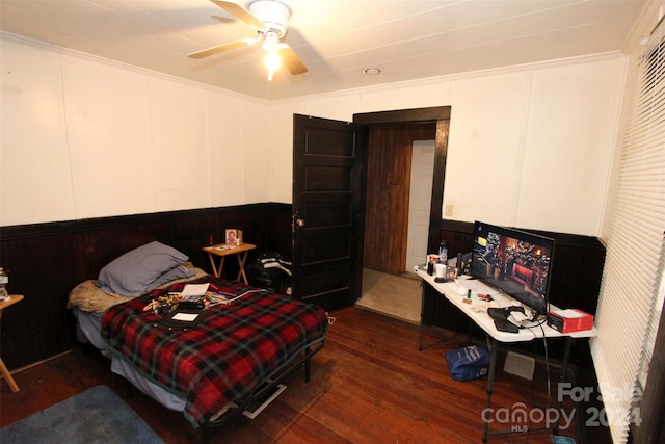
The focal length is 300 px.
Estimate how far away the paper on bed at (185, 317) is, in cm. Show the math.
Edge pixels: (172, 316), (196, 318)
True size ≈ 16.6 cm
Apparent size = sqrt((196 - 172)^2 + (318 - 316)^2) = 24 px
Distance from the camera = focal length * true size / apparent size = 300 * 16.6 / 24 = 207.5 cm
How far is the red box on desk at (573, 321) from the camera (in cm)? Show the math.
Edge pixels: (546, 322), (594, 319)
True size ≈ 28.4 cm
Apparent size = sqrt((594 - 546)^2 + (322 - 319)^2) = 48 px
Distance from the camera = focal length * true size / apparent size = 300 * 28.4 / 48 = 177.5 cm
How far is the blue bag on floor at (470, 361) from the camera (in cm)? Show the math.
Edge pixels: (446, 362), (489, 362)
True size ≈ 34.9 cm
Apparent size = 489 - 446 = 43 px
Distance from the camera = focal length * true size / apparent size = 300 * 34.9 / 43 = 243.5 cm
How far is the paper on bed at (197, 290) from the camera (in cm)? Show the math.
Edge pixels: (182, 290), (208, 289)
True size ≈ 21.3 cm
Apparent size = sqrt((208 - 182)^2 + (290 - 289)^2) = 26 px
Distance from the camera = focal length * true size / apparent size = 300 * 21.3 / 26 = 245.8 cm
